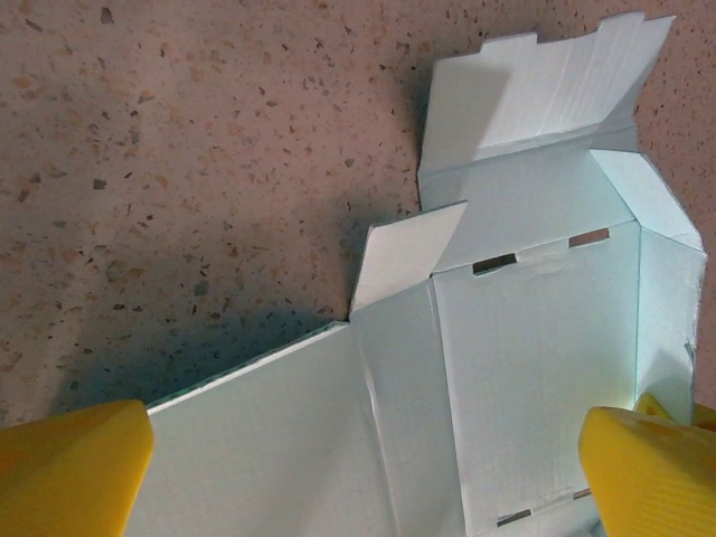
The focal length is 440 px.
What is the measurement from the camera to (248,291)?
0.455 feet

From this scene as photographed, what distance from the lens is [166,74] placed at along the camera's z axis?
11.3 cm

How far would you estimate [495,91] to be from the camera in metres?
0.154

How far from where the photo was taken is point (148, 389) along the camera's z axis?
0.129 m

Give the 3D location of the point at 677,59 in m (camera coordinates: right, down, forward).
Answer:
(0.177, -0.115, 0.239)

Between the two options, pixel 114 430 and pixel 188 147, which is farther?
pixel 188 147

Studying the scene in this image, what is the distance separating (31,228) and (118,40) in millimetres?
51

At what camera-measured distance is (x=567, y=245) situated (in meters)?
0.186

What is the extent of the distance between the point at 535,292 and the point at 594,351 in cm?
4.7

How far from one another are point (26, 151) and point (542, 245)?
17.7 cm

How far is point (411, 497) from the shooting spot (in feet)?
0.636

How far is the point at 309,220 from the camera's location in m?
0.144

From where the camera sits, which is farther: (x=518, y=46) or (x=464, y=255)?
(x=464, y=255)

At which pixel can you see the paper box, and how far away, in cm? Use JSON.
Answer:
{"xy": [526, 370], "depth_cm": 19.8}

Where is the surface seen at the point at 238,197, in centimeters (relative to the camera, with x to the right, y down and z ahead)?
(-3.6, -2.1, 13.0)

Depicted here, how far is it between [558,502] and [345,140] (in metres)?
0.214

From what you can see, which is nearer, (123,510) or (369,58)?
(123,510)

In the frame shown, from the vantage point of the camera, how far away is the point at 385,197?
15.8cm
